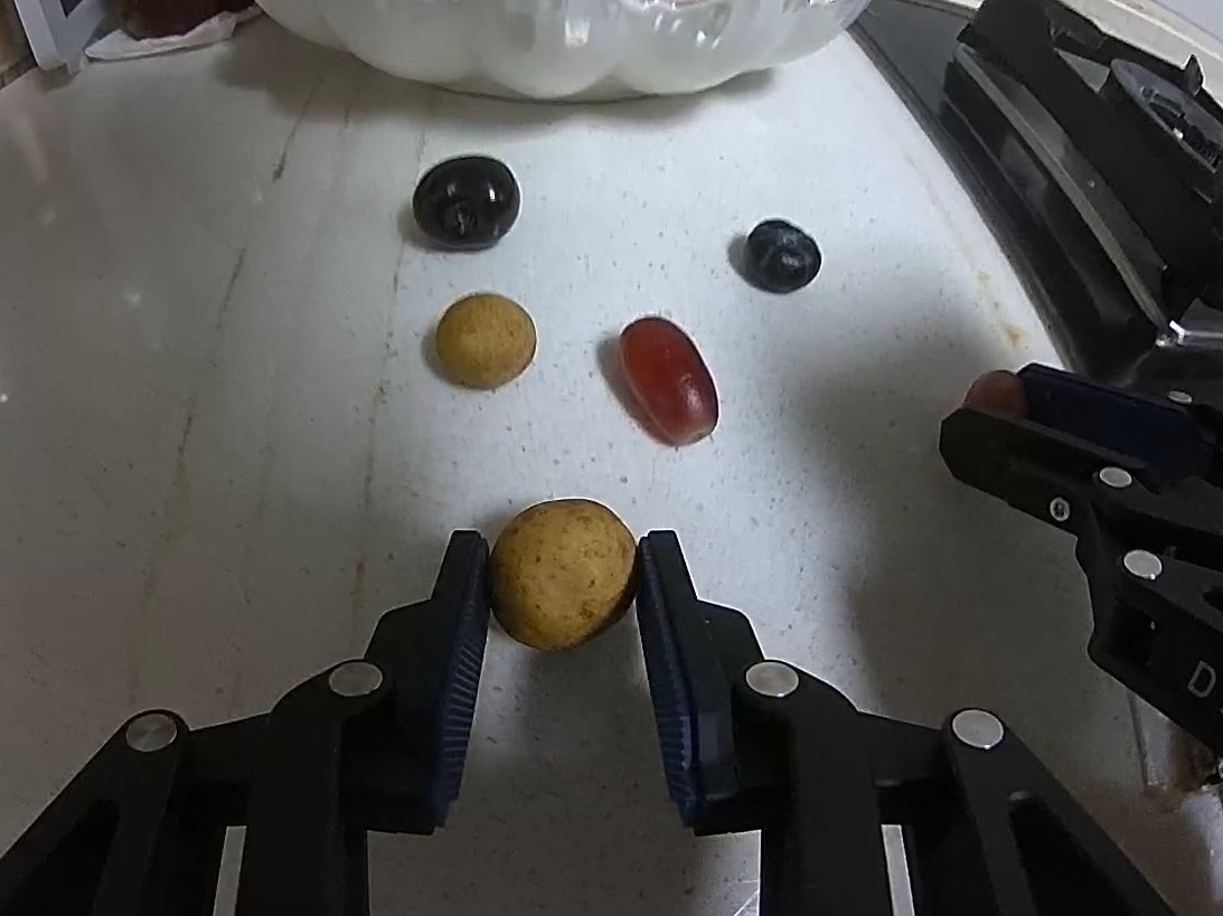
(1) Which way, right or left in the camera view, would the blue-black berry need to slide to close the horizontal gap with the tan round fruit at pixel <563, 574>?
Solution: left
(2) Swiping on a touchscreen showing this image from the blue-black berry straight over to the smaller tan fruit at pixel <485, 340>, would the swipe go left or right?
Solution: left
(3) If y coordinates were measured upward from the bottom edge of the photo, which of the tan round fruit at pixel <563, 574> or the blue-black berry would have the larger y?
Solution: the blue-black berry
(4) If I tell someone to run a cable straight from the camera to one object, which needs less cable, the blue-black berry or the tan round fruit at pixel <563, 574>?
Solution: the tan round fruit
